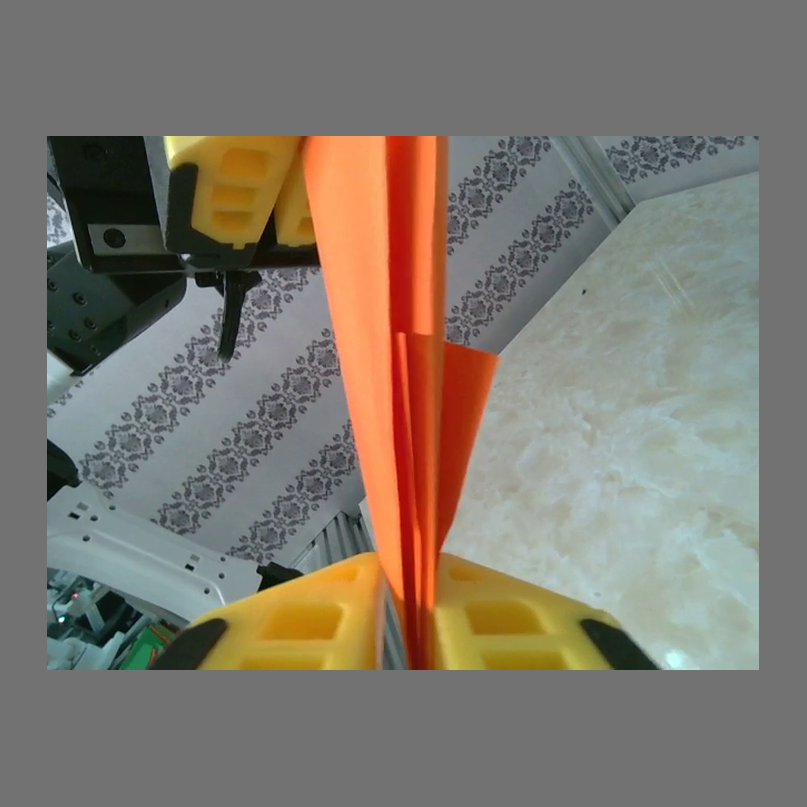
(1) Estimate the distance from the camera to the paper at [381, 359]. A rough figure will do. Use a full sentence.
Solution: The paper at [381, 359] sits 7 centimetres from the camera.
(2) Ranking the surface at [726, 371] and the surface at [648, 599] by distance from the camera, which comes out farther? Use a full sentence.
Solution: Out of the surface at [726, 371] and the surface at [648, 599], the one further from the camera is the surface at [726, 371].
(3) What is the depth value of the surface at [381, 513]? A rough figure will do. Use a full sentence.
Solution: The estimated depth of the surface at [381, 513] from the camera is 8 centimetres.
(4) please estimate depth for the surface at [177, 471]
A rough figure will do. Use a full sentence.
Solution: Looking through the camera, the surface at [177, 471] is about 68 centimetres away.
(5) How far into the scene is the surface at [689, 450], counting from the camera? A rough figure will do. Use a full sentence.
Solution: The depth at the surface at [689, 450] is 36 centimetres.
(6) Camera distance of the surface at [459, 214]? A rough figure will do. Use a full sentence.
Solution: The range from the camera to the surface at [459, 214] is 70 centimetres.
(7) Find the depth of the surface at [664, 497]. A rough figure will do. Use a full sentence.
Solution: The z-distance from the camera to the surface at [664, 497] is 35 centimetres.
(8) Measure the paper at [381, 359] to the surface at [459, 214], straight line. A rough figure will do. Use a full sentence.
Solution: The estimated distance from the surface at [459, 214] to the paper at [381, 359] is 71 centimetres.
